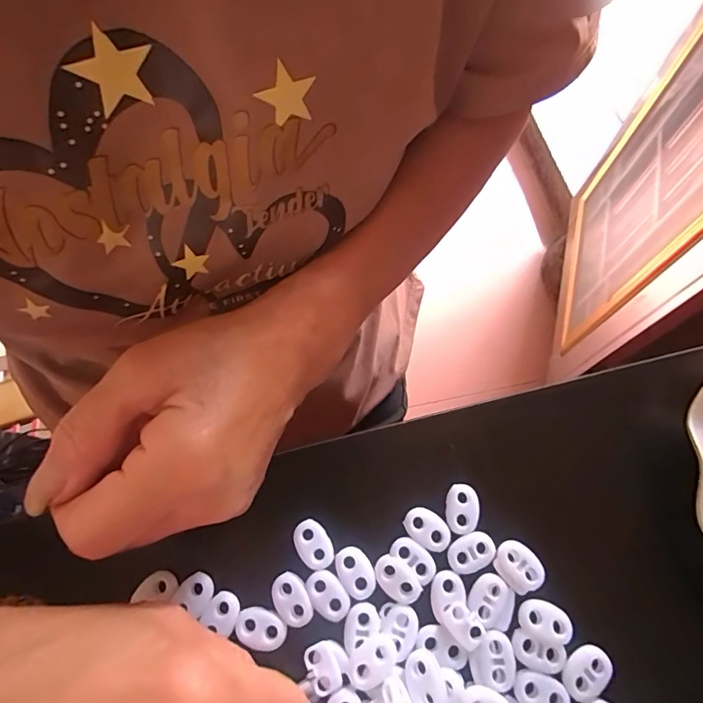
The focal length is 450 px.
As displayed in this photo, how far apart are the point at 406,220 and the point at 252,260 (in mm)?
93

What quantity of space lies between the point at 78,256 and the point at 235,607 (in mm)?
166

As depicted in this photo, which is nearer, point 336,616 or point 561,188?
point 336,616

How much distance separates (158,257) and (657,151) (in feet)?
2.694

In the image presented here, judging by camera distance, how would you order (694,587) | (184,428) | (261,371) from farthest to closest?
(694,587) → (261,371) → (184,428)

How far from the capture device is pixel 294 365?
0.198 metres

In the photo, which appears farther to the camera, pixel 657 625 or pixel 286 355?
pixel 657 625

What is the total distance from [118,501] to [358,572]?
4.41 inches

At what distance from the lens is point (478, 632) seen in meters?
0.194

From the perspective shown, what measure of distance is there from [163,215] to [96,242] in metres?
0.028

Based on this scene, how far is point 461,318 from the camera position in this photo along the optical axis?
1.236 meters

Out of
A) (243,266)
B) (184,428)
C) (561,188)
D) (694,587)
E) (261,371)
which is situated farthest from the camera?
(561,188)

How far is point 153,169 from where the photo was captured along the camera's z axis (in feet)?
0.578

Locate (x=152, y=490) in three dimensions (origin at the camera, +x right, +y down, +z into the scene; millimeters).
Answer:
(-65, 45, 145)

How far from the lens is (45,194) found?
0.160 metres

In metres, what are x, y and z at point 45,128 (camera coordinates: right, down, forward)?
(-0.104, -0.075, 0.152)

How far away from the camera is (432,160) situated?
0.834 feet

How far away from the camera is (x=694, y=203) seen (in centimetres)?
56.3

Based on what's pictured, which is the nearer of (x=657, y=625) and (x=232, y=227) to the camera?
(x=232, y=227)

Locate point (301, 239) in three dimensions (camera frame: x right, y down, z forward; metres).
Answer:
(-0.023, -0.052, 0.209)

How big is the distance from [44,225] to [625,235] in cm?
83.6

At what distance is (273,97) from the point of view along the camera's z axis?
6.29 inches

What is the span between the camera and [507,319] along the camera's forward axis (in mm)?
1146
